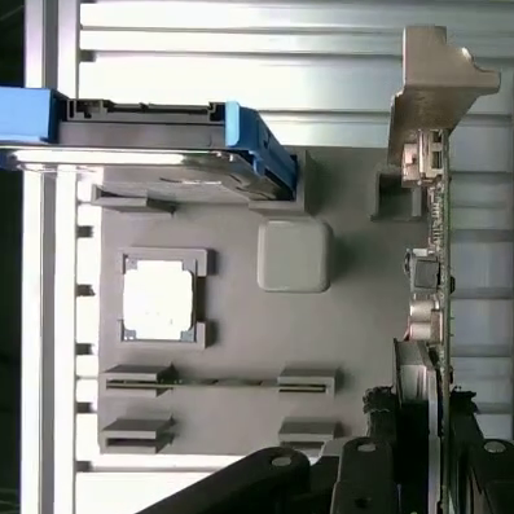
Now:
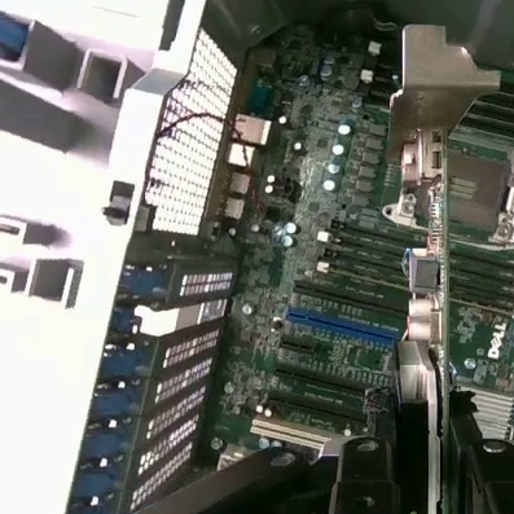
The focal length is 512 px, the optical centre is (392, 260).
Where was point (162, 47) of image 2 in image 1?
out of view
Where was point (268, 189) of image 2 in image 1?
out of view
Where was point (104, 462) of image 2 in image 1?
out of view
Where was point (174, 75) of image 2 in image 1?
out of view
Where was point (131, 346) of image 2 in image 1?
out of view
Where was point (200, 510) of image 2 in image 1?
on the gripper
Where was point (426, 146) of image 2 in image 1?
moved
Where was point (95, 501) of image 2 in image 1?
out of view
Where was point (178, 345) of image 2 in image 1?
out of view
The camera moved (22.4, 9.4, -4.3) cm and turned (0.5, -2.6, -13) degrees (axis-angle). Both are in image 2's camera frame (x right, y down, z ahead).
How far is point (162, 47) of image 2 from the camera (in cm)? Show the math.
Match in image 1: out of view, so can't triangulate
Depth by eye: about 23.7 cm
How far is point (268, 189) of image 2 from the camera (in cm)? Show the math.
Match in image 1: out of view, so can't triangulate
Depth by eye: about 35.8 cm
